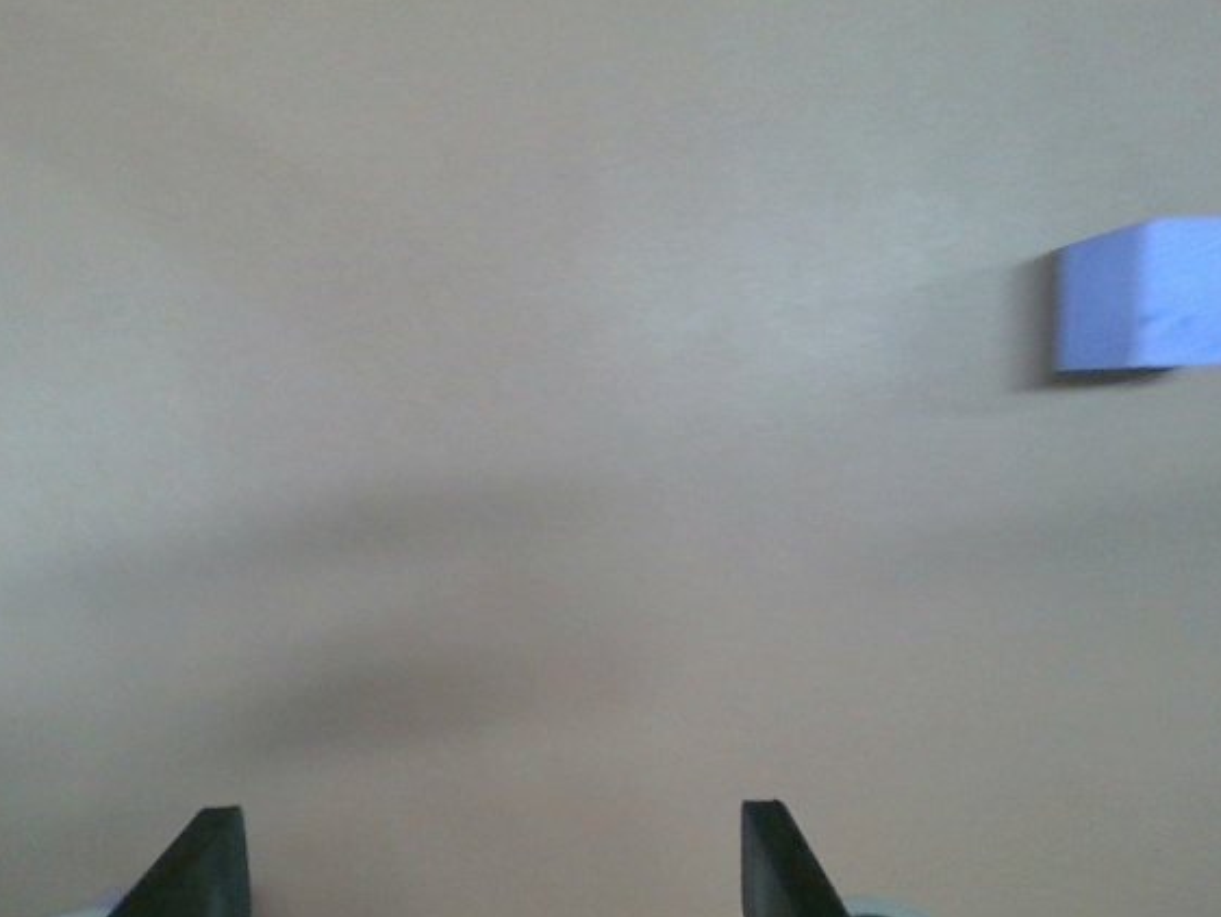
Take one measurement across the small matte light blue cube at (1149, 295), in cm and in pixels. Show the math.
True size ≈ 5.9 cm
Endpoints: (1149, 222), (1149, 368)
Size in pixels = 368 - 222 = 146 px
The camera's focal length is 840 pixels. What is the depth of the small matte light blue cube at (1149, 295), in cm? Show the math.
Depth = focal length × true size / size in pixels = 840 × 5.9 / 146 = 33.9 cm
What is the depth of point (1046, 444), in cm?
40.9
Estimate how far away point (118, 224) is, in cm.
41.0
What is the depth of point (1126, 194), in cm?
39.3
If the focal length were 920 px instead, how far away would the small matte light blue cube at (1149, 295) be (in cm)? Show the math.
Depth = focal length × true size / size in pixels = 920 × 5.9 / 146 = 37.2 cm
